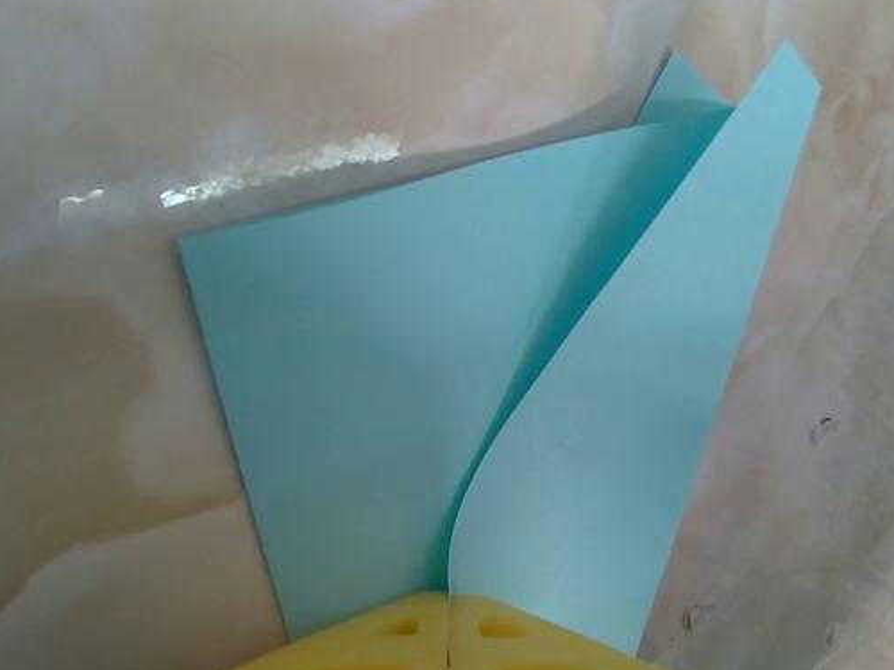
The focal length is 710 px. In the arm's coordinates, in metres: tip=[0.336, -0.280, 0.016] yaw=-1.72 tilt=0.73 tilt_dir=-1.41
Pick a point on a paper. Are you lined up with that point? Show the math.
Paper: pixel (401, 418)
Where the gripper would land if lowered straight down: (443, 623)
Offset right in the image ≈ -0.007 m
Offset up in the image ≈ 0.030 m
Image right, in the arm's axes = (cos(yaw), sin(yaw)) = (cos(-1.72), sin(-1.72)) = (-0.149, -0.989)
Image up, in the arm's axes = (-sin(yaw), cos(yaw)) = (0.989, -0.149)
Move = offset right · image right + offset up · image up = -0.007 · (-0.149, -0.989) + 0.030 · (0.989, -0.149) = (0.031, 0.002) m
Goal = tip + move = (0.336, -0.280) + (0.031, 0.002) = (0.367, -0.278) m
Length of the move = √(0.031² + 0.002²) = 0.031 m
Lined up (within 0.02 m)? 0.031 ≥ 0.02, so no
